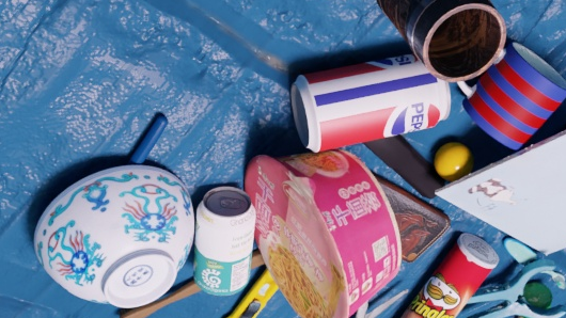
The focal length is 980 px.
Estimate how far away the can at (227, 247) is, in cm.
93.8
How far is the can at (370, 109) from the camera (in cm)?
88.7
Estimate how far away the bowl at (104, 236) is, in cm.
87.4
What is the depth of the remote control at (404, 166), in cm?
98.4
